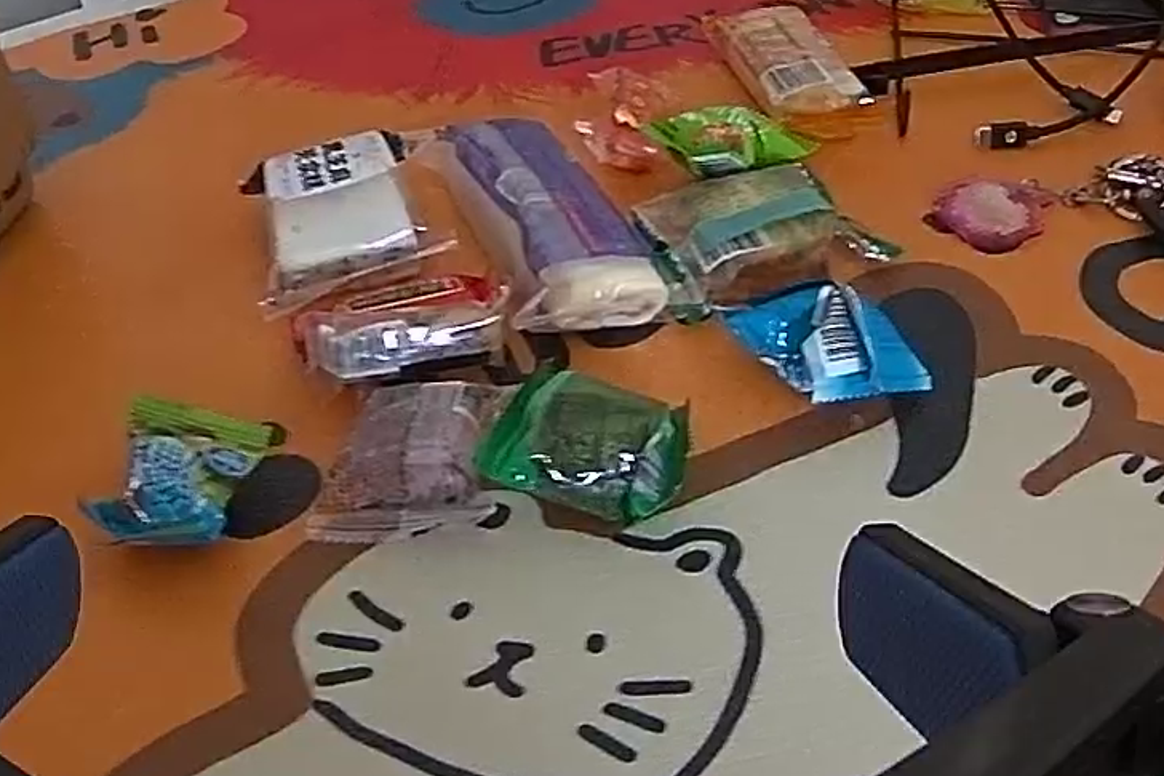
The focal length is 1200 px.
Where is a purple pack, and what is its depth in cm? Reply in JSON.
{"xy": [411, 464], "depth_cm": 33.2}
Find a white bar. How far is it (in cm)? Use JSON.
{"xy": [342, 221], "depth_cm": 43.7}
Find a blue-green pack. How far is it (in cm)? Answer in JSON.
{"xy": [175, 464], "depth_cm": 34.1}
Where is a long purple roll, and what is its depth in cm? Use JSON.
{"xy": [547, 221], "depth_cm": 40.0}
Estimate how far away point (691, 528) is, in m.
0.330
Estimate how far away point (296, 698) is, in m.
0.299
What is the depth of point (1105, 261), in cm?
39.5
